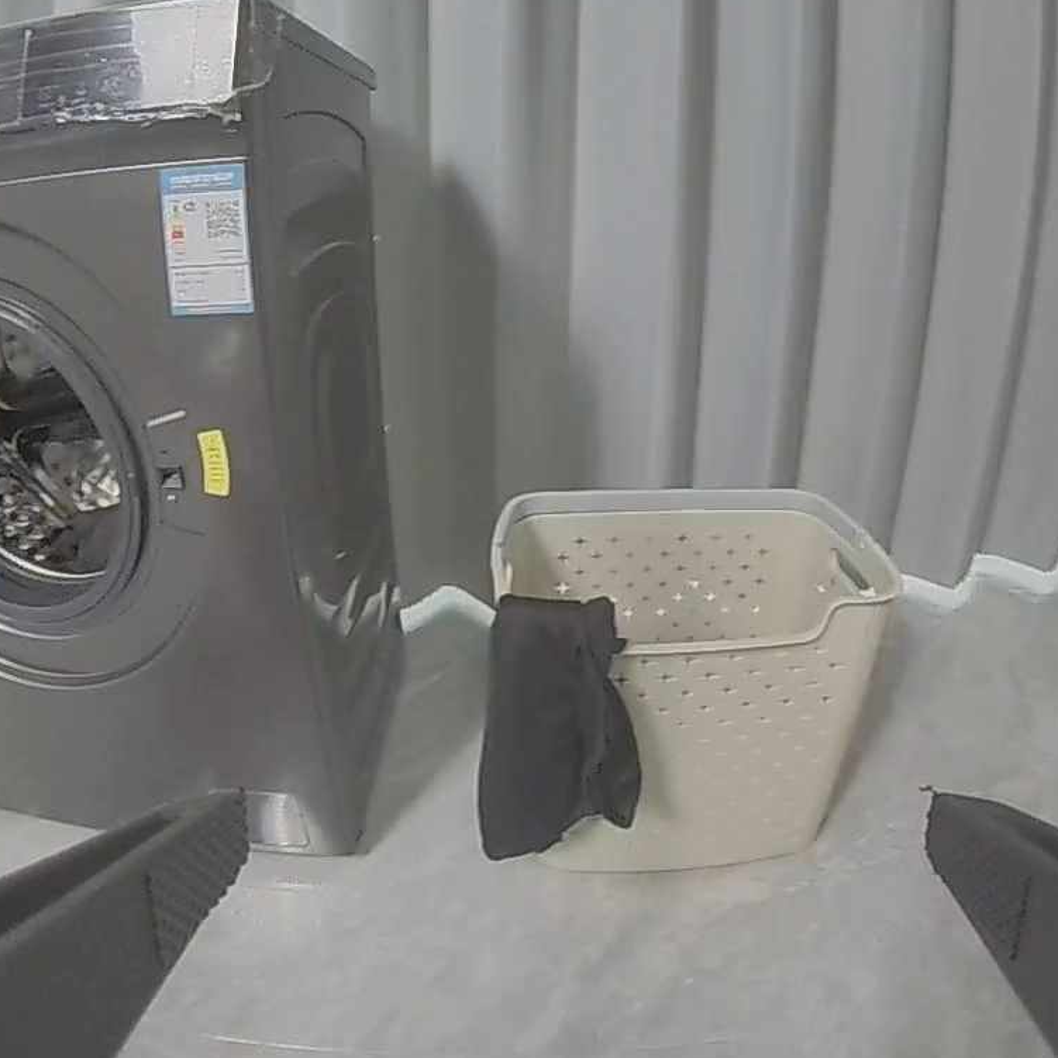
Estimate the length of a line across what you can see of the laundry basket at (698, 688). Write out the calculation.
True size ≈ 42.5 cm
Opposite edges: (695, 490), (701, 865)
Apparent size = √((701 − 695)² + (865 − 490)²) = 375 px
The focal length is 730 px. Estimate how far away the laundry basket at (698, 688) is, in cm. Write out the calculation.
Depth = focal length × true size ÷ apparent size = 730 × 42.5 ÷ 375 = 82.7 cm
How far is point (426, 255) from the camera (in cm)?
105.3
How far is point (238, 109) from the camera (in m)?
0.473
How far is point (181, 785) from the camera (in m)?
0.684
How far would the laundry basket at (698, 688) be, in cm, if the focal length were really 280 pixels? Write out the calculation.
Depth = focal length × true size ÷ apparent size = 280 × 42.5 ÷ 375 = 31.7 cm
